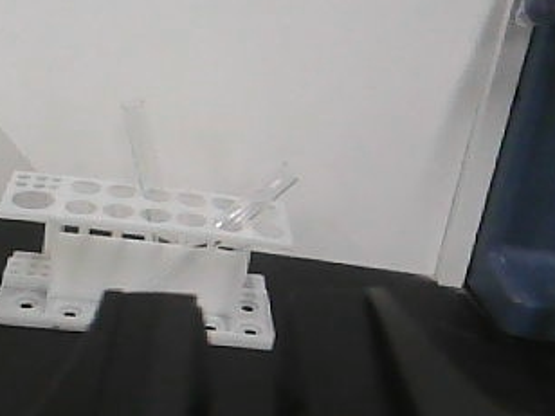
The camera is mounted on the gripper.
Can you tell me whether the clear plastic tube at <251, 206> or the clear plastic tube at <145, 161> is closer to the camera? It's the clear plastic tube at <251, 206>.
